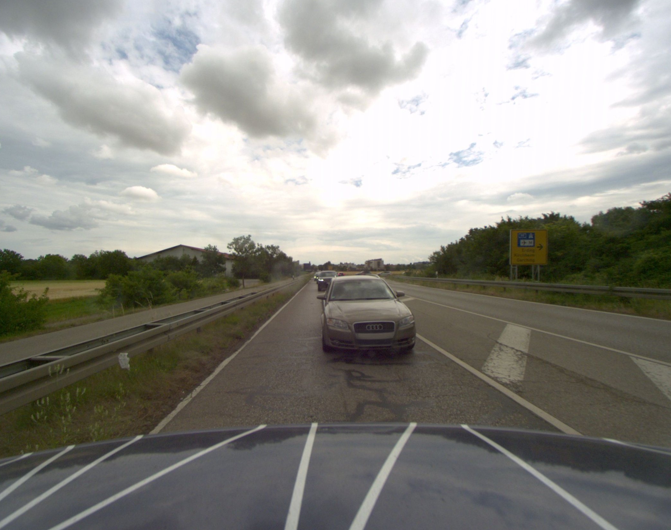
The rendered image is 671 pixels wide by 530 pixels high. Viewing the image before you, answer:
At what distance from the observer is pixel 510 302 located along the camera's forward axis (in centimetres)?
1366

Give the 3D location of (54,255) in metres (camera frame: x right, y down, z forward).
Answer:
(-71.29, -2.36, 68.79)

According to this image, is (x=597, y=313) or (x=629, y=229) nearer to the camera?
(x=597, y=313)

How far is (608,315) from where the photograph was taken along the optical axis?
9.72 meters

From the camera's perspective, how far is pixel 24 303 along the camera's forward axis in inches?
347

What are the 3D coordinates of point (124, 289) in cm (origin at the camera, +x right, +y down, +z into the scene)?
(-1094, 124, 1421)

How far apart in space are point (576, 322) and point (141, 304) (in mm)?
18671

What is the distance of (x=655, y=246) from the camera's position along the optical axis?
19.4 m

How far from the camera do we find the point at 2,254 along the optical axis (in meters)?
65.7

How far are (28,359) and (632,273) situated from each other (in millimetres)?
27592

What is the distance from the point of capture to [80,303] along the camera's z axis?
74.5ft

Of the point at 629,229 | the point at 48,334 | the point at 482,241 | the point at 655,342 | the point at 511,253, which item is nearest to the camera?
the point at 655,342

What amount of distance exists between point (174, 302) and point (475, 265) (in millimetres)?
28324

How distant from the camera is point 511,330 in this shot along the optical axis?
785 centimetres

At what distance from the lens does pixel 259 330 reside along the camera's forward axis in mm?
8490

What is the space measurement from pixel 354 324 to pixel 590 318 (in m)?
8.49

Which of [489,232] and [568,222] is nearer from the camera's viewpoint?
[568,222]

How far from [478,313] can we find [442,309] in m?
1.41

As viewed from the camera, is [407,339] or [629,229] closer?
[407,339]

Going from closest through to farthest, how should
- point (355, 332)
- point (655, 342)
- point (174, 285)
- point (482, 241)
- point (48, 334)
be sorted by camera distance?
point (355, 332) → point (655, 342) → point (48, 334) → point (174, 285) → point (482, 241)

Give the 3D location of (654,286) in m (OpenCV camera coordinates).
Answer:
(17.02, 1.22, 16.99)

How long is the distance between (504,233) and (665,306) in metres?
22.3

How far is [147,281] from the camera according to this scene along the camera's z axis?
15.7 metres
